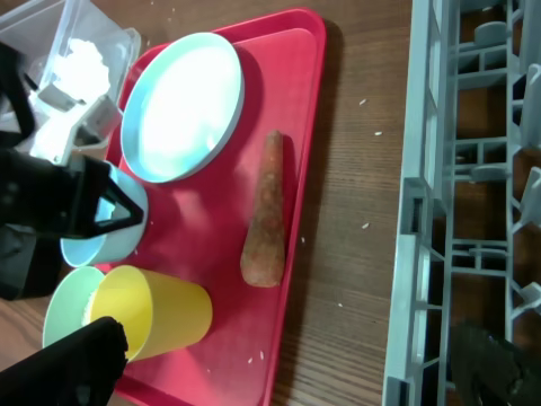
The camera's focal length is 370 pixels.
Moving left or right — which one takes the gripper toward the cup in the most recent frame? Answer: Left
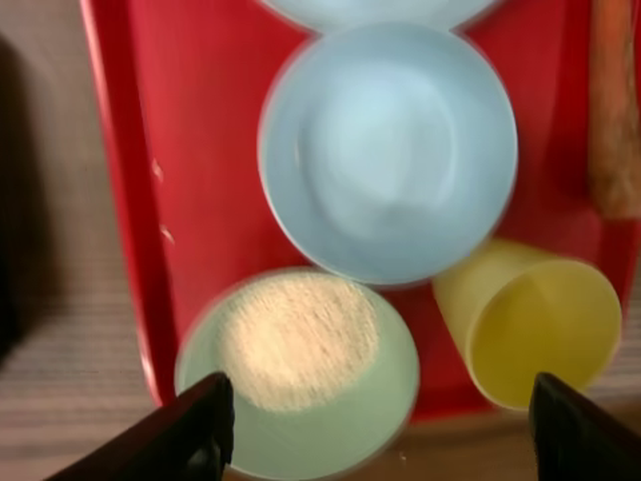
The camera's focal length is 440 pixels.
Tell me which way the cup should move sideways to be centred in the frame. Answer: Left
